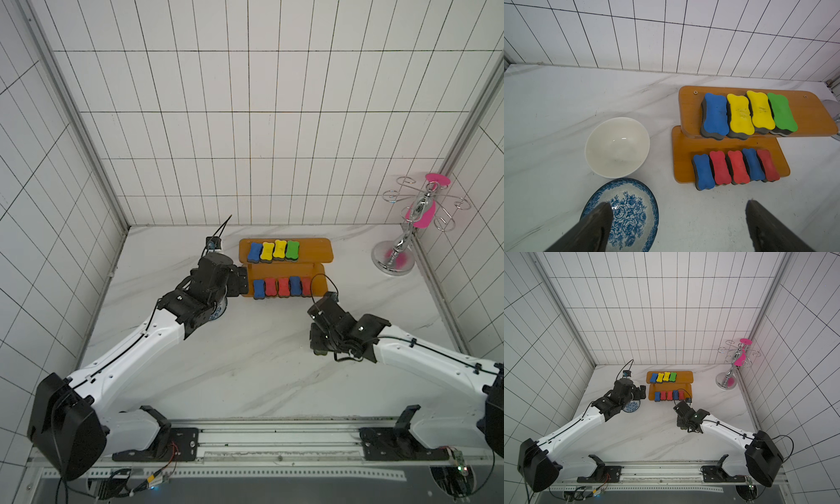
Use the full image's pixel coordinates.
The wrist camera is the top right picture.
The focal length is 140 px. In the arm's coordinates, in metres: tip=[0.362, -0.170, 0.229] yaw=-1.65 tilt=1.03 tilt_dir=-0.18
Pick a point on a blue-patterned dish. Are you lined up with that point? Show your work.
Blue-patterned dish: at (631, 218)
Going straight down, the gripper lands at: (658, 214)
Gap right in the image ≈ -0.045 m
Gap up in the image ≈ -0.006 m
Image right, in the arm's axes = (cos(yaw), sin(yaw)) = (cos(-1.65), sin(-1.65)) = (-0.079, -0.997)
Image up, in the arm's axes = (-sin(yaw), cos(yaw)) = (0.997, -0.079)
Move = gap right * image right + gap up * image up = -0.045 * (-0.079, -0.997) + (-0.006) * (0.997, -0.079) = (-0.002, 0.045) m
New position = tip + move = (0.362, -0.170) + (-0.002, 0.045) = (0.360, -0.125) m
Distance to move = sqrt((-0.002)^2 + 0.045^2) = 0.045 m
Lined up (within 0.02 m)? 0.045 >= 0.02, so no
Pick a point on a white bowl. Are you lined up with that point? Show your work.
White bowl: at (616, 146)
Going straight down, the gripper lands at: (658, 214)
Gap right in the image ≈ -0.097 m
Gap up in the image ≈ 0.126 m
Image right, in the arm's axes = (cos(yaw), sin(yaw)) = (cos(-1.65), sin(-1.65)) = (-0.079, -0.997)
Image up, in the arm's axes = (-sin(yaw), cos(yaw)) = (0.997, -0.079)
Move = gap right * image right + gap up * image up = -0.097 * (-0.079, -0.997) + 0.126 * (0.997, -0.079) = (0.133, 0.087) m
New position = tip + move = (0.362, -0.170) + (0.133, 0.087) = (0.495, -0.083) m
Distance to move = sqrt(0.133^2 + 0.087^2) = 0.159 m
Lined up (within 0.02 m)? 0.159 >= 0.02, so no
